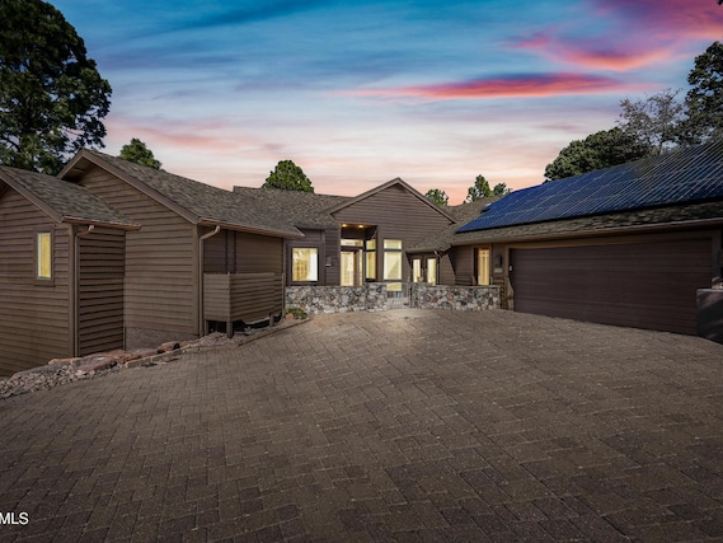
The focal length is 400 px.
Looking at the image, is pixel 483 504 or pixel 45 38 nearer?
pixel 483 504

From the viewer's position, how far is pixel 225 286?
459 inches

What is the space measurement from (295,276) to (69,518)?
17.8 metres

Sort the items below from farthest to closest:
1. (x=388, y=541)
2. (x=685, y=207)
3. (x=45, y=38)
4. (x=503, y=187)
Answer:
(x=503, y=187) > (x=45, y=38) > (x=685, y=207) > (x=388, y=541)

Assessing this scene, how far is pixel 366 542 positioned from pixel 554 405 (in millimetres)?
3803

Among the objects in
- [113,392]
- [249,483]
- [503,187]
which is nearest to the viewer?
[249,483]

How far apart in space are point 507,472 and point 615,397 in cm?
287

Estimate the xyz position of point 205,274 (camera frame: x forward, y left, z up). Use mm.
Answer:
(11982, 4756, -74)

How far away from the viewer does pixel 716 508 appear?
3.70 meters

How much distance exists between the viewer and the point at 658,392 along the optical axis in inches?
250

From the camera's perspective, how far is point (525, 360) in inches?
314

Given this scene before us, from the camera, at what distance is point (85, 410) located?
643cm

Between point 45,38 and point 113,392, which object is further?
point 45,38

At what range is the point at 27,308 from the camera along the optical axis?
1217 centimetres

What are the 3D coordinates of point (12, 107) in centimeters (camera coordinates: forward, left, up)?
(2171, 1966, 922)

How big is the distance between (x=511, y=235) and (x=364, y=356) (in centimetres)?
976

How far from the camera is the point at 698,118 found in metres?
31.2

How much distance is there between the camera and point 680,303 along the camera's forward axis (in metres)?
11.2

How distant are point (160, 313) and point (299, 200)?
45.4 ft

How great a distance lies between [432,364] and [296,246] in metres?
14.7

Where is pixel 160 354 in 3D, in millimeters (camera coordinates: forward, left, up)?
(9843, 5040, -2067)

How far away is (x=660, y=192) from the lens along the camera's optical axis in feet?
42.6

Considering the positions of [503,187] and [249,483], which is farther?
[503,187]
